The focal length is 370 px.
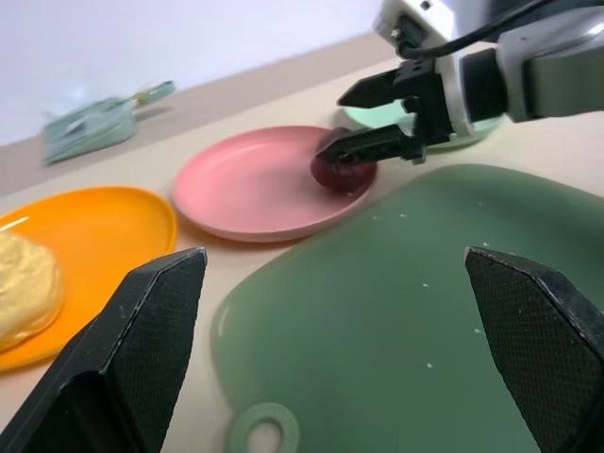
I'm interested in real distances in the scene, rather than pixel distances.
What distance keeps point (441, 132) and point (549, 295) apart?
0.224 meters

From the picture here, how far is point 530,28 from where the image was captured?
0.232 m

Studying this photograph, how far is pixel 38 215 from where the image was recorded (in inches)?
13.89

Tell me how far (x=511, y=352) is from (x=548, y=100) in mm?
214

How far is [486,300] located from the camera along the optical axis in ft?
0.299

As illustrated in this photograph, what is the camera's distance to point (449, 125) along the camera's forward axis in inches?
10.46

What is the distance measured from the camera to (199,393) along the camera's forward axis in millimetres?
205

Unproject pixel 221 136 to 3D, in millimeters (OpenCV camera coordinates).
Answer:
(-107, -122, 496)

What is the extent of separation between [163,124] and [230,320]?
0.411m

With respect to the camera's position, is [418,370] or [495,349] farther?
[418,370]

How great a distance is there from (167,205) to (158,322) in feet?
0.930

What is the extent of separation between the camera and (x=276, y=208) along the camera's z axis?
33.7 cm

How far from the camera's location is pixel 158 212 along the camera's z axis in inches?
13.37

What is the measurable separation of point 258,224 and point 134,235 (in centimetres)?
10.9

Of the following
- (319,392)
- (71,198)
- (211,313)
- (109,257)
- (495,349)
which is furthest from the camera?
(71,198)

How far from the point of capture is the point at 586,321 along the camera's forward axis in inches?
2.45

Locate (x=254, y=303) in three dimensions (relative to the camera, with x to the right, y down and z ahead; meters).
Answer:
(-0.032, 0.050, 0.250)

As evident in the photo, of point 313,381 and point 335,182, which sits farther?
point 335,182

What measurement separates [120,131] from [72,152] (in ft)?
0.219

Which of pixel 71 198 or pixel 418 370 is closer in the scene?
pixel 418 370

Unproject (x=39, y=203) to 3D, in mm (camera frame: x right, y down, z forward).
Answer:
(-254, -24, 357)

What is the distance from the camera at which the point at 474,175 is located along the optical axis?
346mm

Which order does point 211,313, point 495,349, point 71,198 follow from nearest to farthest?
point 495,349
point 211,313
point 71,198
